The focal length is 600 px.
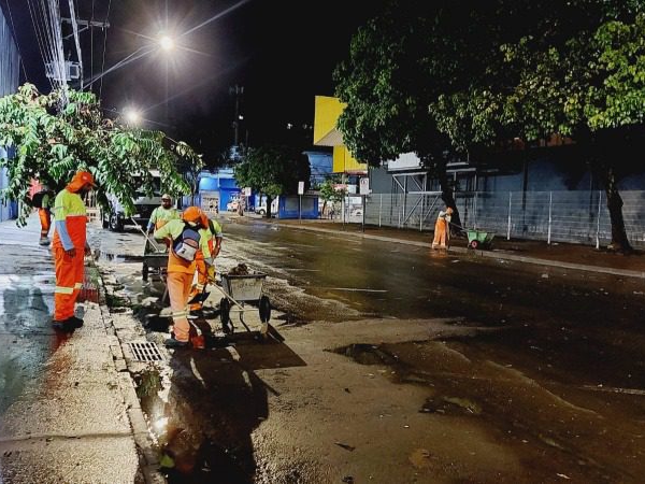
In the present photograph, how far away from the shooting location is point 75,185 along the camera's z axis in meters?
6.93

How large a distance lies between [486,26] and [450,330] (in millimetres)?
13810

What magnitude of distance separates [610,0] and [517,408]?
13934mm

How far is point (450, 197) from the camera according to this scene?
26.0 metres

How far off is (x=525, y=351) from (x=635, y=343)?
1.65 meters

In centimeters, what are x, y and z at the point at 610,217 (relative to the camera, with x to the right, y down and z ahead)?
(979, -83, 2140)

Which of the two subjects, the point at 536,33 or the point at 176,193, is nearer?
the point at 176,193

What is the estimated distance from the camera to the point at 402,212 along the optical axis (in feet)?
112

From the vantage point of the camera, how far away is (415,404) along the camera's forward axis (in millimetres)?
5127

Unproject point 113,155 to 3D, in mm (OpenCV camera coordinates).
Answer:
(-3341, -1384, 9449)

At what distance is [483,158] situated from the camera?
2849 centimetres

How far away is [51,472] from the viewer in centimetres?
345

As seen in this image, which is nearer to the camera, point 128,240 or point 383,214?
point 128,240

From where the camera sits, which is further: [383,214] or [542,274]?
[383,214]

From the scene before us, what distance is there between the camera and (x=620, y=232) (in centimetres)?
1949

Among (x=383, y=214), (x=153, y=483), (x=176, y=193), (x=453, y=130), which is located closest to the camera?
(x=153, y=483)

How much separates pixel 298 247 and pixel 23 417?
16079 mm

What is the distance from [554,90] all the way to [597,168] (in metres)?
3.99

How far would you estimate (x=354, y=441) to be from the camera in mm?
4296

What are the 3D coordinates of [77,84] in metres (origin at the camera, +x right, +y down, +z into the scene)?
(-10.31, -6.65, 24.83)

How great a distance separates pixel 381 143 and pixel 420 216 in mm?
8130

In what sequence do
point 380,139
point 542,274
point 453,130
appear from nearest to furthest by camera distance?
point 542,274, point 453,130, point 380,139

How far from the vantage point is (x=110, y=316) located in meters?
7.74
